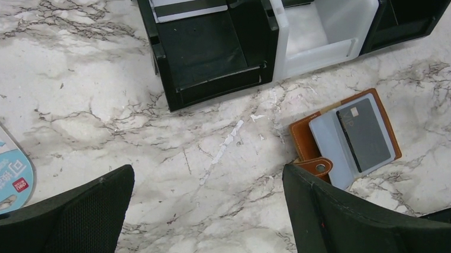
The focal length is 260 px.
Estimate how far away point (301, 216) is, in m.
0.118
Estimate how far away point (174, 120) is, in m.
0.295
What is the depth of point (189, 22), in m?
0.302
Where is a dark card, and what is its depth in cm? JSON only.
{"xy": [357, 116], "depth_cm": 33.0}
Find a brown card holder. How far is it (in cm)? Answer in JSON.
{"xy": [311, 161], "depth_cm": 27.0}
